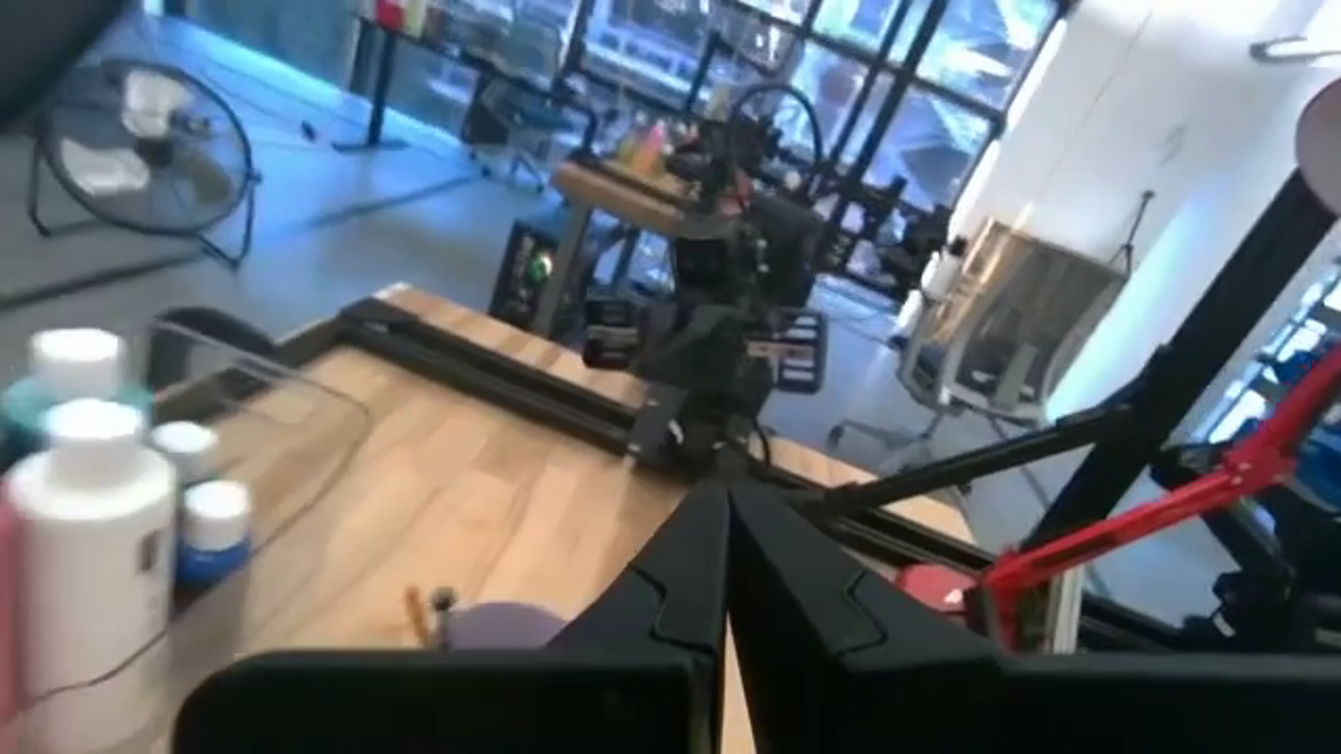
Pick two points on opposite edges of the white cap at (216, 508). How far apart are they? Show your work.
True size ≈ 3.3 cm
Endpoints: (216, 480), (216, 549)
Size in the image = 549 − 480 = 69 px
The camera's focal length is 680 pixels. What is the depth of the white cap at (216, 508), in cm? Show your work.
Depth = focal length × true size / size in the image = 680 × 3.3 / 69 = 32.5 cm
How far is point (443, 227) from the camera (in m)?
3.52
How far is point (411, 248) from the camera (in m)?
3.13
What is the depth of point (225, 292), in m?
2.28
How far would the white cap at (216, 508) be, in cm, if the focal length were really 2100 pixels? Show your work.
Depth = focal length × true size / size in the image = 2100 × 3.3 / 69 = 100.4 cm
